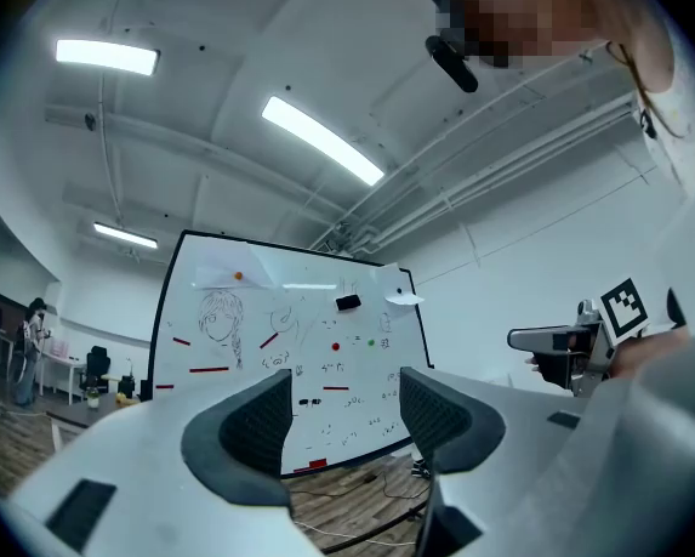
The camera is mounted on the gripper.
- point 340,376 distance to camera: 0.655 metres
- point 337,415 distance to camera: 0.581 metres
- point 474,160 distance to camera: 1.902 metres
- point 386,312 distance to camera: 0.893 metres
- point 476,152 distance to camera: 1.861 metres
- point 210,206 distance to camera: 2.440 metres
